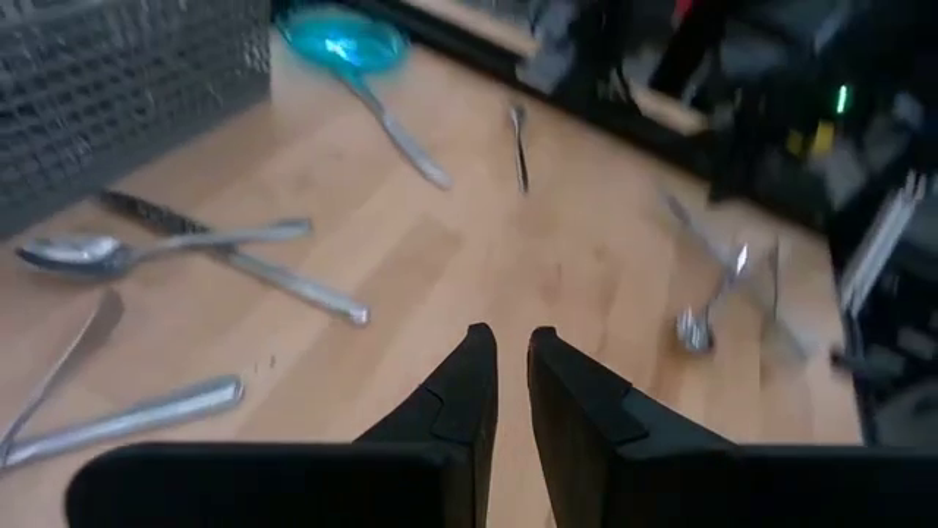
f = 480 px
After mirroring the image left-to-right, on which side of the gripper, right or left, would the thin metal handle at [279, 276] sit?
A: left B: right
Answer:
B
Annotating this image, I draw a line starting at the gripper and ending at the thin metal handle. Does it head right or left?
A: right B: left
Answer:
B
